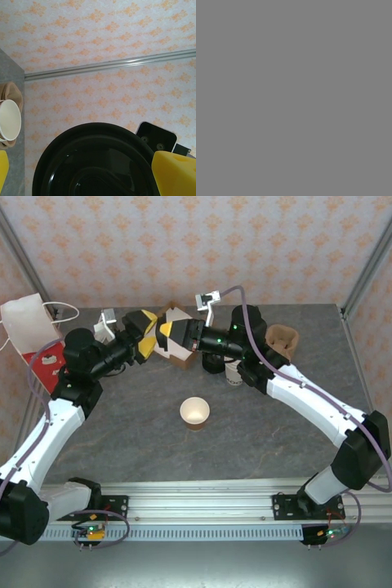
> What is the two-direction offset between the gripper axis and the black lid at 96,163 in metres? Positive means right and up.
(0.010, -0.006)
